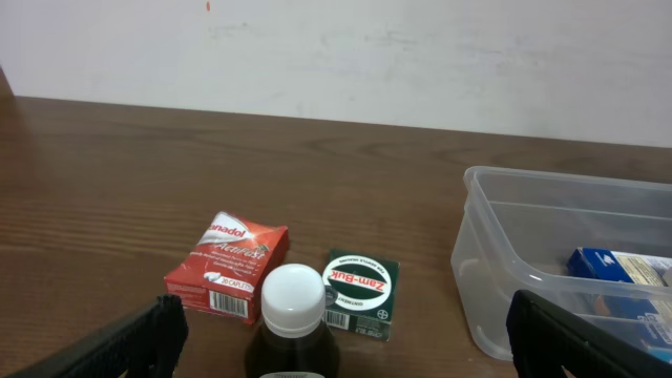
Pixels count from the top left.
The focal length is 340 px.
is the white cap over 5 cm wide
No.

